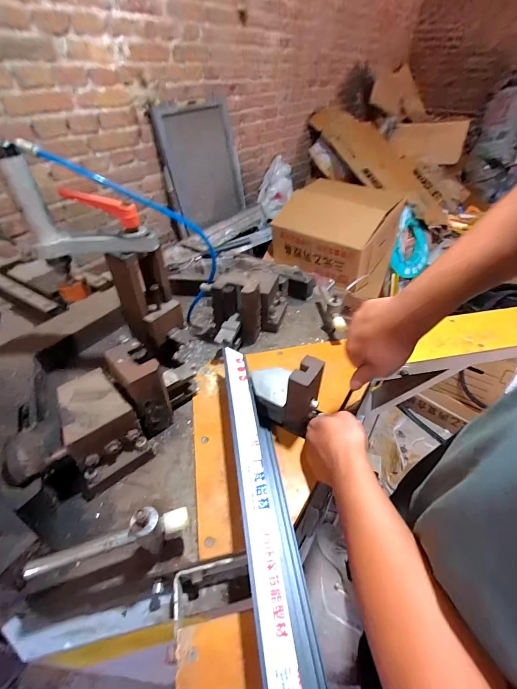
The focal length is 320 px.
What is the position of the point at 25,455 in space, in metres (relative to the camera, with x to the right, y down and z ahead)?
(-0.280, 0.135, 0.376)

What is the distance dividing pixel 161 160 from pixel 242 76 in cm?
90.7

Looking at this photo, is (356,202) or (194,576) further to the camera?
(356,202)

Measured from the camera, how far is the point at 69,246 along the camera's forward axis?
477 mm

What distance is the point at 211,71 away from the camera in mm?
1796

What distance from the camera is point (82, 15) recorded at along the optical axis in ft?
4.070

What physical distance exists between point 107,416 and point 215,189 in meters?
1.857

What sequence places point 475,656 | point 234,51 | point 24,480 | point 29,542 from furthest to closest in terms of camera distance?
point 234,51 → point 24,480 → point 29,542 → point 475,656

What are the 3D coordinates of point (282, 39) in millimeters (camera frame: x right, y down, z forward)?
(158, -2013, 2202)

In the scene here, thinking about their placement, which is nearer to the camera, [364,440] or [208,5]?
[364,440]

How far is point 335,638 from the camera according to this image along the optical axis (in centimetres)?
100.0

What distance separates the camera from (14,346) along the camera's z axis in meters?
0.594

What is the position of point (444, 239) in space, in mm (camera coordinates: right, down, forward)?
(1402, -784, 2413)

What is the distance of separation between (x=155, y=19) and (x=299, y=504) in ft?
6.501

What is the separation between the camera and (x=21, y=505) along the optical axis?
0.364m

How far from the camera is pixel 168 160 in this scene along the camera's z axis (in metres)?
1.683

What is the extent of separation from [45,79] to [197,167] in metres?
0.767

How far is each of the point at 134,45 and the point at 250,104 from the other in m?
0.963

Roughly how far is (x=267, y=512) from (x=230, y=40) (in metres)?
2.401

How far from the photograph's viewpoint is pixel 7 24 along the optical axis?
3.524 ft

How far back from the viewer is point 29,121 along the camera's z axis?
3.896ft

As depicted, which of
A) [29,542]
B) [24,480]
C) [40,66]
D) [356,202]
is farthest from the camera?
[356,202]

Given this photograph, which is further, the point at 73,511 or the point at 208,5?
the point at 208,5
